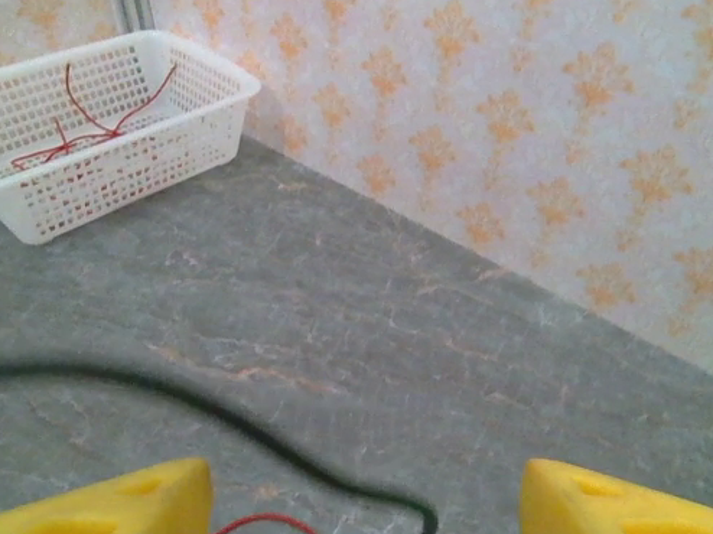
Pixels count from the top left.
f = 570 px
**depth check: point (286, 129) vs point (360, 462), which is farther**
point (286, 129)

**How far off is point (544, 132) from whoever took this picture?**
50.5 cm

**How far away does point (507, 181) sit from the point where this was shot?**
55.7 cm

**What distance is point (442, 309) from the camera at?**
56.0 cm

**Give the depth of point (351, 217) relative to the camera.**
66.7 cm

